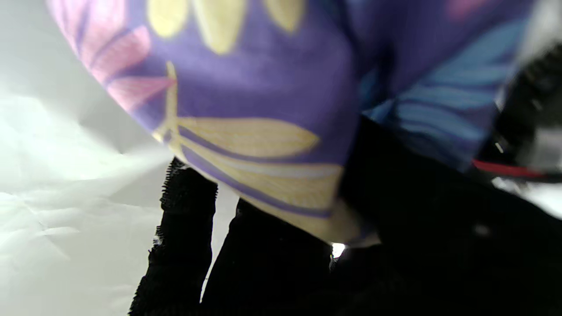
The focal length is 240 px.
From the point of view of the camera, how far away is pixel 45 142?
47.9cm

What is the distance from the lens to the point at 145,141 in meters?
0.666

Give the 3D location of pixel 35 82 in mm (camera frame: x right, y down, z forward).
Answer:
(-438, -142, 430)

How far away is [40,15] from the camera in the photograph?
413mm

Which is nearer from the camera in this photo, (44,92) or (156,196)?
(44,92)

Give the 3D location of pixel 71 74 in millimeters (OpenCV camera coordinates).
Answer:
(-406, -172, 473)

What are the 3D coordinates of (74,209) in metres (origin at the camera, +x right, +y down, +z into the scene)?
(-0.483, 0.118, 0.571)

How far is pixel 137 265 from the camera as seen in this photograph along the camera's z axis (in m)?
0.673

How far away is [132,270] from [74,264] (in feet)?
0.447

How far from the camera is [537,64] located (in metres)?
0.152

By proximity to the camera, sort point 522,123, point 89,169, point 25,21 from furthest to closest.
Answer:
1. point 89,169
2. point 25,21
3. point 522,123

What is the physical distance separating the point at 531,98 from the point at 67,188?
766 millimetres

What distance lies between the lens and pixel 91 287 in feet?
1.970

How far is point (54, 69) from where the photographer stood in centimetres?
44.8

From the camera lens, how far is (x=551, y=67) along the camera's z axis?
146 mm

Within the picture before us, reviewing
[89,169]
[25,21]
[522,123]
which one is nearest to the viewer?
[522,123]

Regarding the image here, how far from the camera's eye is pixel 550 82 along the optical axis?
0.147m

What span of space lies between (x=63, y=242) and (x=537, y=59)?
83.1 cm

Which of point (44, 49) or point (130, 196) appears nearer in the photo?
point (44, 49)

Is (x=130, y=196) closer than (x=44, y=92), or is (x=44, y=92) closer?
(x=44, y=92)

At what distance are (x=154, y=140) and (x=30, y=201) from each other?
0.963 ft

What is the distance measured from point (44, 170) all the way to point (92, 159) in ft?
0.288

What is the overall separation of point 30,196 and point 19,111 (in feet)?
0.610
